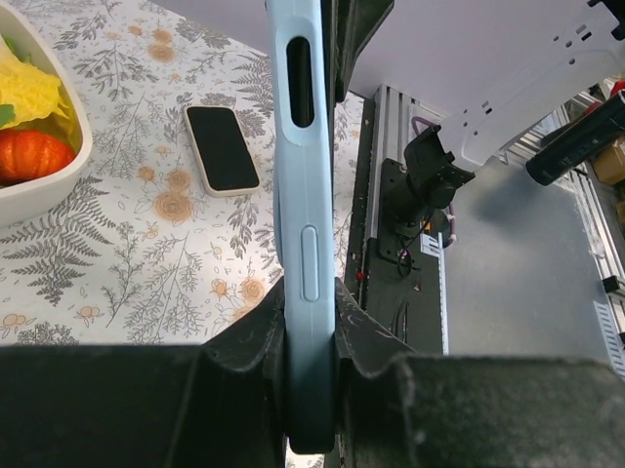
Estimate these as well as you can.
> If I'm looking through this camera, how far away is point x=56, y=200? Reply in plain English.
Relative to the camera, point x=56, y=200 sits at a depth of 387 millimetres.
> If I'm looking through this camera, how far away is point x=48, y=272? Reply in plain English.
Relative to the camera, point x=48, y=272 sits at a depth of 375 millimetres.
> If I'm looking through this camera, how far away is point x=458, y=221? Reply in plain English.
Relative to the camera, point x=458, y=221 sits at a depth of 650 millimetres.
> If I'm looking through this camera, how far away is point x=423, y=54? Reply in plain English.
Relative to the camera, point x=423, y=54 sits at a depth of 714 millimetres.
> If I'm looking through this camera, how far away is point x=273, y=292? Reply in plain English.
Relative to the camera, point x=273, y=292 sits at a depth of 123 millimetres.
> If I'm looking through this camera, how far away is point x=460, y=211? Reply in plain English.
Relative to the camera, point x=460, y=211 sits at a depth of 666 millimetres.
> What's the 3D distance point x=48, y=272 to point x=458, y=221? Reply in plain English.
The direct distance between point x=48, y=272 and point x=458, y=221 works out to 584 millimetres.
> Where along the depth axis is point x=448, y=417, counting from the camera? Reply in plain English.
The camera depth at point x=448, y=417 is 35 millimetres.
